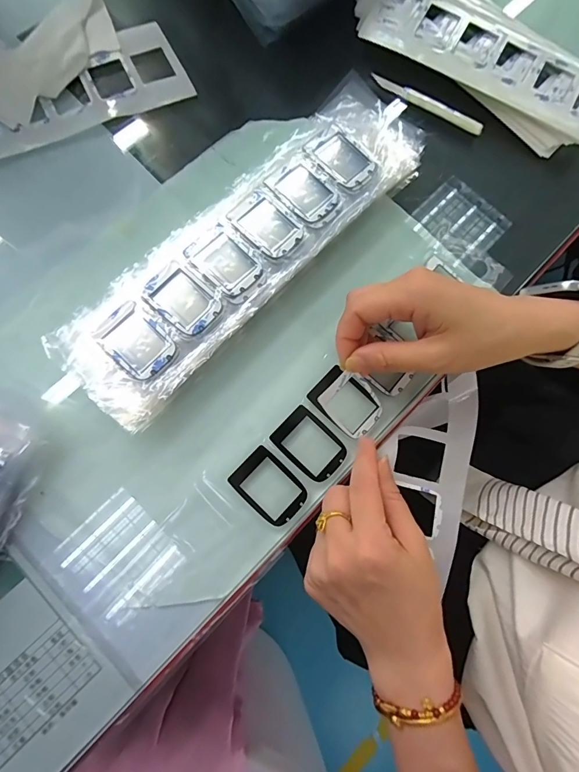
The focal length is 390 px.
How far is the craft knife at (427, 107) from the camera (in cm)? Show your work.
Edges: (371, 76), (482, 131)
Physical span parallel to the image plane: about 11.3 cm
Span in the image = sqrt((482 - 371)^2 + (131 - 76)^2) = 124 px
Depth = focal length * physical span / span in the image = 390 * 11.3 / 124 = 35.5 cm
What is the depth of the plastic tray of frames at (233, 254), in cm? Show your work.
Edges: (46, 398), (373, 92)
Physical span parallel to the image plane: about 33.6 cm
Span in the image = sqrt((373 - 46)^2 + (398 - 92)^2) = 448 px
Depth = focal length * physical span / span in the image = 390 * 33.6 / 448 = 29.2 cm
